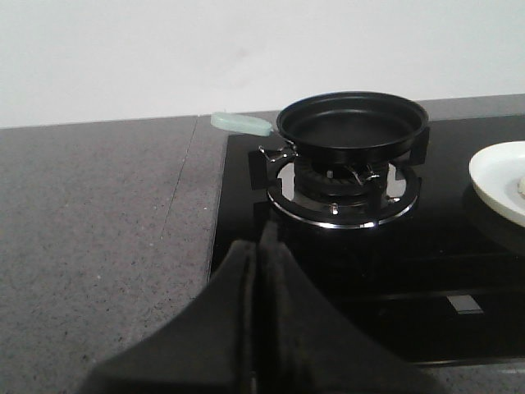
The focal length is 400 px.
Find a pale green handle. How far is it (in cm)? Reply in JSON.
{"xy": [232, 122], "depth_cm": 39.8}
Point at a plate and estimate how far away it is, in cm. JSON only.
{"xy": [496, 168], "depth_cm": 48.8}
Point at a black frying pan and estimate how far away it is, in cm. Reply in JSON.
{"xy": [343, 127], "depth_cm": 50.2}
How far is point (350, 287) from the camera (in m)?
0.35
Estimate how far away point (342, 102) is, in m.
0.53
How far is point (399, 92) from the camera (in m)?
0.73
